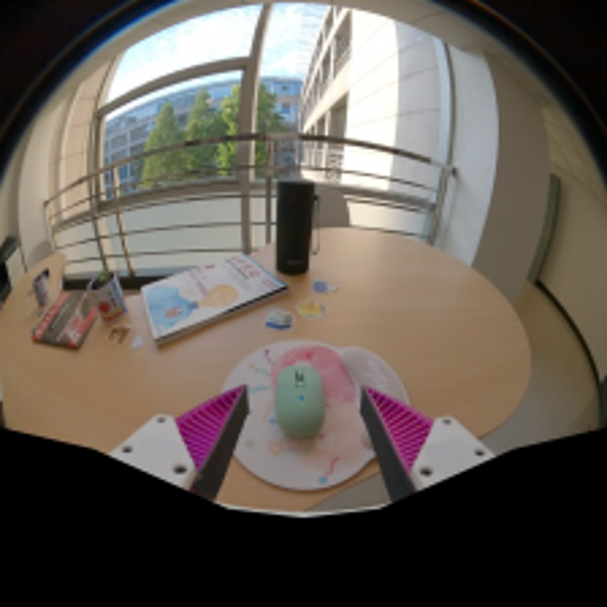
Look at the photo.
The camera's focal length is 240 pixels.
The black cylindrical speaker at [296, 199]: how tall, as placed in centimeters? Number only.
20.1
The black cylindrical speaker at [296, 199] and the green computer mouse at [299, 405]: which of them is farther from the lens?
black cylindrical speaker
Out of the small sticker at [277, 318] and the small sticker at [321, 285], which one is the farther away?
small sticker at [321, 285]
